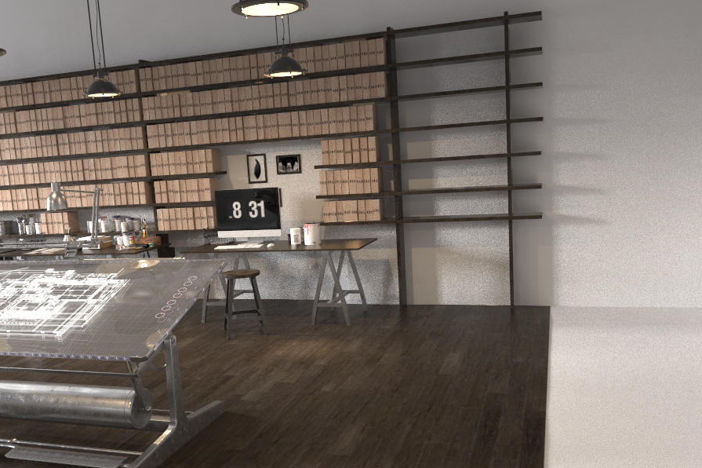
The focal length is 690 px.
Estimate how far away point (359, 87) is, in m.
6.141
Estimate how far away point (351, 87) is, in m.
6.163
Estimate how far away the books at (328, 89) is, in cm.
626.7
